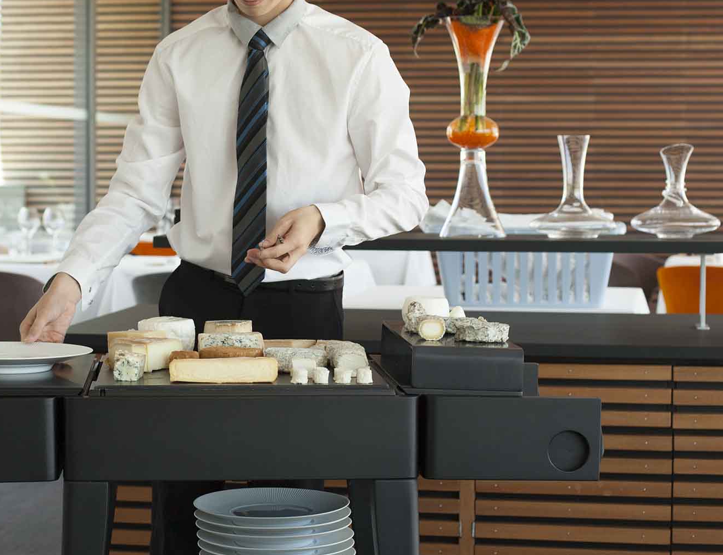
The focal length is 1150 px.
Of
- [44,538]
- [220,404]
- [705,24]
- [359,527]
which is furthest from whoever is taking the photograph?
[705,24]

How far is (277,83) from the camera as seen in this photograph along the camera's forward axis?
2018 millimetres

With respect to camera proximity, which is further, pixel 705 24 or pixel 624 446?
pixel 705 24

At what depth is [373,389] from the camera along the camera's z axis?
1.45 meters

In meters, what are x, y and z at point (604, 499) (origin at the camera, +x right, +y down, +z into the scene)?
(0.56, 0.52, 2.68)

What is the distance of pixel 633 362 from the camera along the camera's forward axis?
264 centimetres

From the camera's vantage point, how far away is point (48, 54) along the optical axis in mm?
7198

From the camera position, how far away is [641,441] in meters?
2.66

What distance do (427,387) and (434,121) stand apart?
768 cm

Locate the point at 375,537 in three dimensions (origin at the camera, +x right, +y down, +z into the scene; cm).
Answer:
(2, 36, 161)

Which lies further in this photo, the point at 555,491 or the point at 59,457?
the point at 555,491

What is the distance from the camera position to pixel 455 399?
1450mm

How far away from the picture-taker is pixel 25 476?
1412 mm

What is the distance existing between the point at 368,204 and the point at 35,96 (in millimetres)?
5678

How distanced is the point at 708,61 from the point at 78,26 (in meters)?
4.66

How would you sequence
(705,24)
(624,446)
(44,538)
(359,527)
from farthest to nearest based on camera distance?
(705,24) > (44,538) > (624,446) > (359,527)

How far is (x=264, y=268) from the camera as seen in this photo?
6.57 feet

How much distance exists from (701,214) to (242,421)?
5.21 ft

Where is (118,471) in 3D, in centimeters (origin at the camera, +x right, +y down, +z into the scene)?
(-30, 24, 142)

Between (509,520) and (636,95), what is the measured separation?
6.62 metres

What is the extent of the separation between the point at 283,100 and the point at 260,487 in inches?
26.3

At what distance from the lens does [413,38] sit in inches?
110

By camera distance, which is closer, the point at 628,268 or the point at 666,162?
the point at 666,162
